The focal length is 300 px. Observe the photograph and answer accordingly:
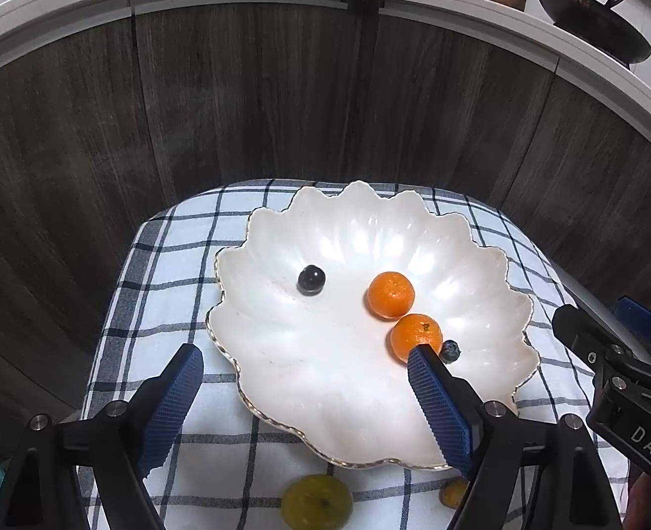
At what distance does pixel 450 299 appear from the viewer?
0.31m

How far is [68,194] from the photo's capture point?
276 mm

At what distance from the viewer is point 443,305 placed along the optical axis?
0.31 metres

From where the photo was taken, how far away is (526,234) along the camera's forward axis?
1.585 feet

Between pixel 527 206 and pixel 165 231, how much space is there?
22.91 inches

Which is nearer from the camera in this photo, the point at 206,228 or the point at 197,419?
the point at 197,419

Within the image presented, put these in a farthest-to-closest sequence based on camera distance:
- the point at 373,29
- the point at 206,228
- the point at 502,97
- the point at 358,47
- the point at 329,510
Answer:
the point at 358,47, the point at 373,29, the point at 502,97, the point at 206,228, the point at 329,510

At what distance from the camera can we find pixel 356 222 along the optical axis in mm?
329

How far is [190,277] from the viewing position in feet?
0.96

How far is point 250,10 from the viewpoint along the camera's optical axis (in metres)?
0.31

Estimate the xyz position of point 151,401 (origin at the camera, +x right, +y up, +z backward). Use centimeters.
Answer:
(-5.0, -4.0, -7.1)

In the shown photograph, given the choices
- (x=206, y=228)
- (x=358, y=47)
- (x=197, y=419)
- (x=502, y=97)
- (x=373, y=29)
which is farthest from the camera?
(x=358, y=47)

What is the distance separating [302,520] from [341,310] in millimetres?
192

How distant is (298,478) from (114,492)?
7.32 inches

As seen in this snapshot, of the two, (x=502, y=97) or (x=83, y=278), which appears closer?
(x=83, y=278)

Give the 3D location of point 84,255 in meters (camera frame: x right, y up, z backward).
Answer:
(-0.349, 0.015, -0.339)

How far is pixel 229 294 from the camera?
0.23 meters

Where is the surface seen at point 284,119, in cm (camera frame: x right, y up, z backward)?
(-7.2, 26.6, -50.5)

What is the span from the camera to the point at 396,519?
16.6 cm

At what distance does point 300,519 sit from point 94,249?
42.8 cm

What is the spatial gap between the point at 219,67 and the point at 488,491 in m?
0.48

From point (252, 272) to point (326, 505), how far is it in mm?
198

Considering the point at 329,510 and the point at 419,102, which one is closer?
the point at 329,510
